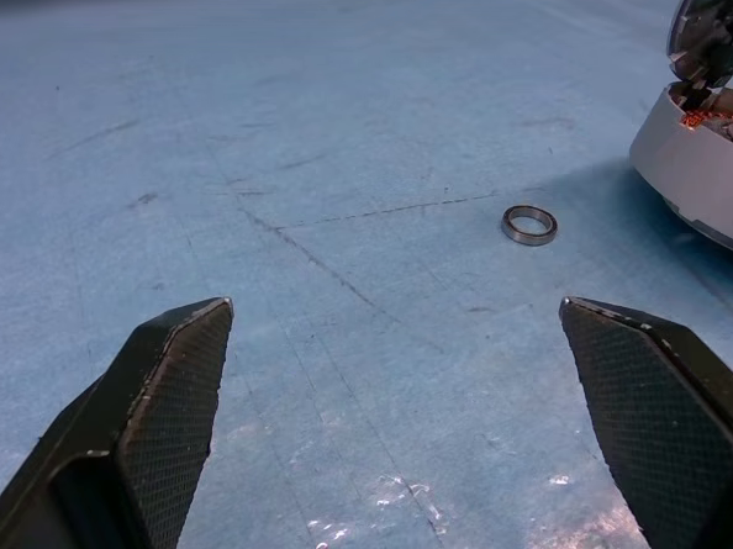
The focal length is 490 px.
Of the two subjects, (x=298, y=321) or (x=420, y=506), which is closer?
(x=420, y=506)

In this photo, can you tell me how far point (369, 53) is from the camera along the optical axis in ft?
1.01

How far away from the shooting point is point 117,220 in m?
0.19

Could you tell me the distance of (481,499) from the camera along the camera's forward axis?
0.12m

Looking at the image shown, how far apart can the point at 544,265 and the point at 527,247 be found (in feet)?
0.03

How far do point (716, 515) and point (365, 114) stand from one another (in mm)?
224

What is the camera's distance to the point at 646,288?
16.9cm

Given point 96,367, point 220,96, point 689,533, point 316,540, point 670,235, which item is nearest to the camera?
point 689,533

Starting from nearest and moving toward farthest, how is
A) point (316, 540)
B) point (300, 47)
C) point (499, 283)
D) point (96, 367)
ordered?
1. point (316, 540)
2. point (96, 367)
3. point (499, 283)
4. point (300, 47)

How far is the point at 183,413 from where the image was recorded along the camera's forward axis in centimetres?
7.6

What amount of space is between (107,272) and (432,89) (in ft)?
0.64

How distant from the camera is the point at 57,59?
29.3 cm

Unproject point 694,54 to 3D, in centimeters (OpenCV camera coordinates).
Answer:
(11.4, -7.6, 16.9)

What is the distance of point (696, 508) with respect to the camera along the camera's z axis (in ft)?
0.21

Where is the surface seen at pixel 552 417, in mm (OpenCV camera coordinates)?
(50, 39, 132)

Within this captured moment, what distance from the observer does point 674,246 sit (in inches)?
7.28

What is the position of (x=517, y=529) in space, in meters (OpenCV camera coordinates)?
(0.035, 0.059, 0.112)

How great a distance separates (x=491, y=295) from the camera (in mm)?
164

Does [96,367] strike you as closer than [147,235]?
Yes

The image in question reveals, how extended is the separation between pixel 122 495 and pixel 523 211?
171 millimetres

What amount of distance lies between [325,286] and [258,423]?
0.173 ft

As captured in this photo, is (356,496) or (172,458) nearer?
(172,458)

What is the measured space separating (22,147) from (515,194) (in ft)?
0.74
